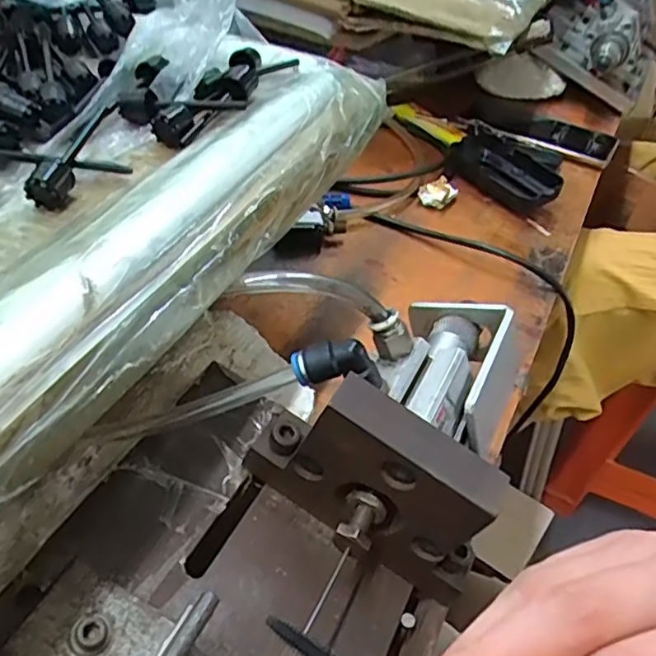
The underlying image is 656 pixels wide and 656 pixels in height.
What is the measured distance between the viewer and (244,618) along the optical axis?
0.757ft

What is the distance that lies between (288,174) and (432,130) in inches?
17.14

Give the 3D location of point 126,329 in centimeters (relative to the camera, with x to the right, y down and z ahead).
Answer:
(-6.4, 0.0, 19.7)

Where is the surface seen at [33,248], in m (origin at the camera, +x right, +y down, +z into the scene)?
(-0.108, -0.029, 0.227)

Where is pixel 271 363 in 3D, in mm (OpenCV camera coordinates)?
(-31, 20, 338)

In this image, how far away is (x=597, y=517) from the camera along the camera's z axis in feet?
3.705

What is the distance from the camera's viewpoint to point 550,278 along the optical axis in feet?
1.547

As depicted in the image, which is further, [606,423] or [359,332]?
[606,423]

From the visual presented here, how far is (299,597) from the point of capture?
241 millimetres

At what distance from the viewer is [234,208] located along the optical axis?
0.248m

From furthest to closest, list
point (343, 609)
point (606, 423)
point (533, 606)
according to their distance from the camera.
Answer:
1. point (606, 423)
2. point (343, 609)
3. point (533, 606)

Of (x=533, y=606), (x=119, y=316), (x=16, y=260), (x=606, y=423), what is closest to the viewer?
(x=533, y=606)

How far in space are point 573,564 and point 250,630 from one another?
0.120 m

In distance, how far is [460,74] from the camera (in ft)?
2.555

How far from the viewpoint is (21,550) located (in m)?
0.233

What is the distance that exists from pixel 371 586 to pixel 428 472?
0.238 feet

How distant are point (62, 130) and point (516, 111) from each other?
0.663 metres

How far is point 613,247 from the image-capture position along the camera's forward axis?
0.675 m

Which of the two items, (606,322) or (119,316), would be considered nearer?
(119,316)

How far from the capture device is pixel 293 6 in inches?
24.84

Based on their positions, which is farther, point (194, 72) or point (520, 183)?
point (520, 183)

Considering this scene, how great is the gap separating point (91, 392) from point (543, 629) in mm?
141
